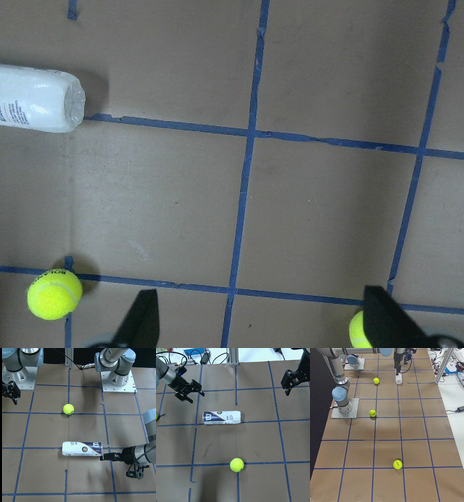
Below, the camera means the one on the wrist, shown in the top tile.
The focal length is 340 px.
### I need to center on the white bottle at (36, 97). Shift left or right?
left

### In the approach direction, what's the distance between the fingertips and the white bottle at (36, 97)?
23.0 centimetres

